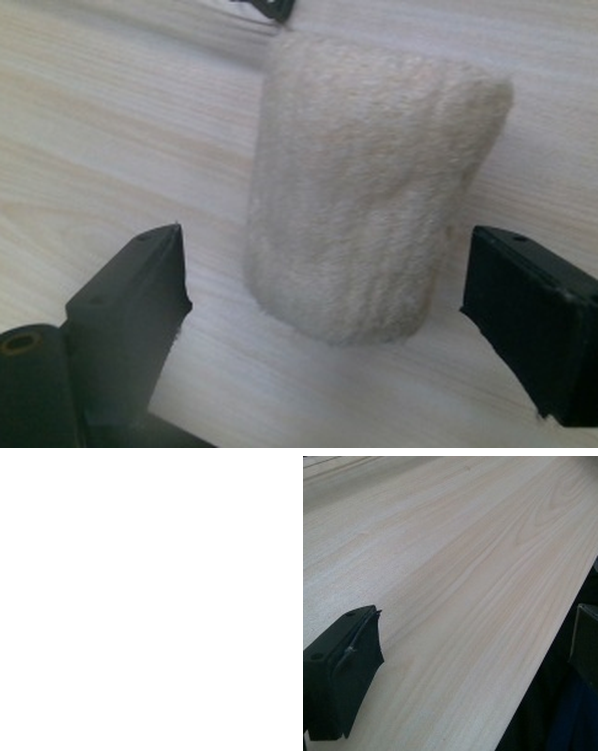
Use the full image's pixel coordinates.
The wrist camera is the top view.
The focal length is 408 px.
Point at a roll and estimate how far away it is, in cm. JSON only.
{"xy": [370, 197], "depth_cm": 9.8}
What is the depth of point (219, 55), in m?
0.163
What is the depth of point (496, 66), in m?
0.138
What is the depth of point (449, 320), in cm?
15.7
